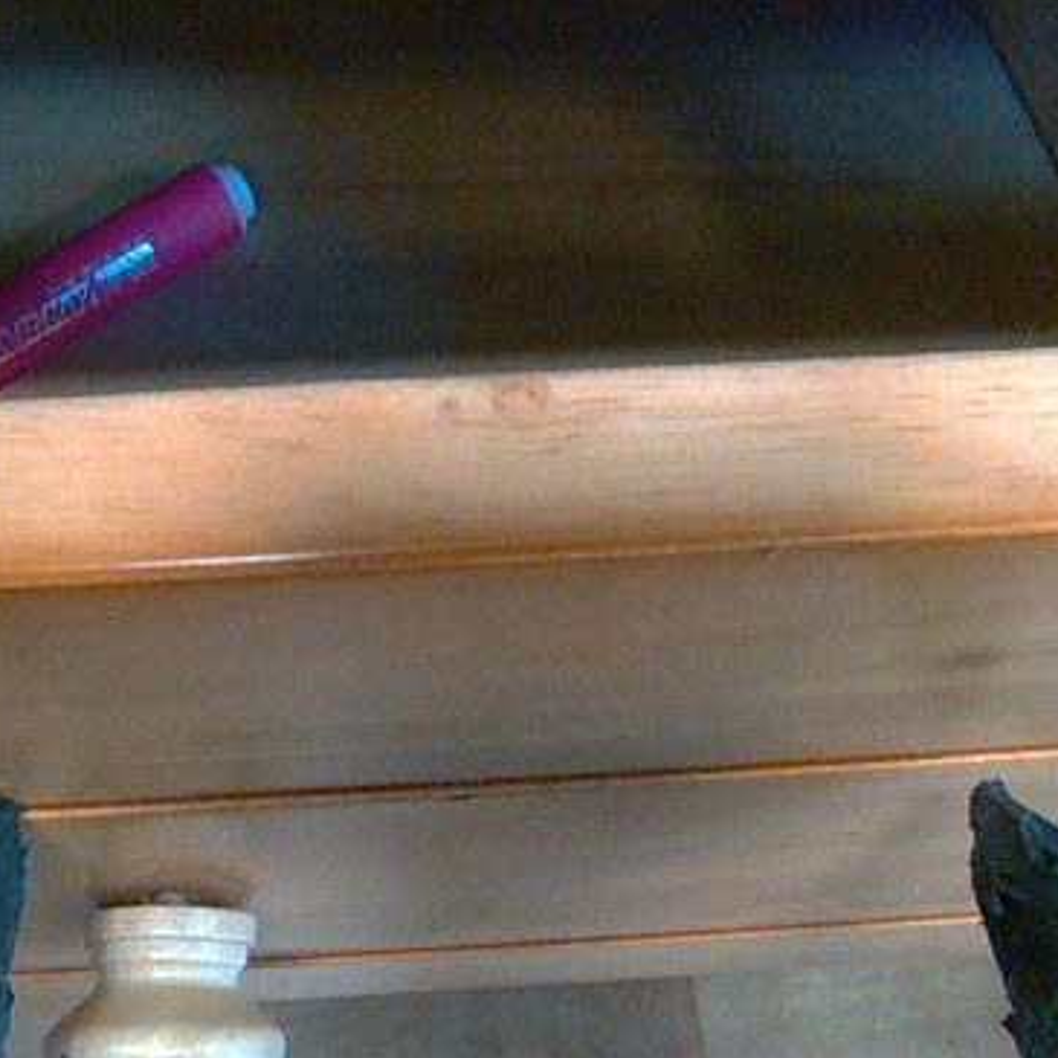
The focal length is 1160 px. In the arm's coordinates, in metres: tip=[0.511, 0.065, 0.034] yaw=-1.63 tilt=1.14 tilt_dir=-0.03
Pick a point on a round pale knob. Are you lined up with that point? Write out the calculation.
Round pale knob: pixel (169, 1007)
Where the gripper would land if it went straight down: (478, 826)
Offset right in the image ≈ -0.028 m
Offset up in the image ≈ -0.012 m
Image right, in the arm's axes = (cos(yaw), sin(yaw)) = (cos(-1.63), sin(-1.63)) = (-0.059, -0.998)
Image up, in the arm's axes = (-sin(yaw), cos(yaw)) = (0.998, -0.059)
Move = offset right × image right + offset up × image up = -0.028 × (-0.059, -0.998) + (-0.012) × (0.998, -0.059) = (-0.010, 0.029) m
Target = tip + move = (0.511, 0.065) + (-0.010, 0.029) = (0.501, 0.094) m
Length of the move = √((-0.010)² + 0.029²) = 0.031 m
Lined up (within 0.02 m)? 0.031 ≥ 0.02, so no
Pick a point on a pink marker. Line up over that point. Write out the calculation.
Pink marker: pixel (42, 294)
Where the gripper would land if it went straight down: (478, 826)
Offset right in the image ≈ -0.072 m
Offset up in the image ≈ 0.117 m
Image right, in the arm's axes = (cos(yaw), sin(yaw)) = (cos(-1.63), sin(-1.63)) = (-0.059, -0.998)
Image up, in the arm's axes = (-sin(yaw), cos(yaw)) = (0.998, -0.059)
Move = offset right × image right + offset up × image up = -0.072 × (-0.059, -0.998) + 0.117 × (0.998, -0.059) = (0.121, 0.065) m
Target = tip + move = (0.511, 0.065) + (0.121, 0.065) = (0.632, 0.130) m
Length of the move = √(0.121² + 0.065²) = 0.137 m
Lined up before the move (within 0.02 m)? 0.137 ≥ 0.02, so no
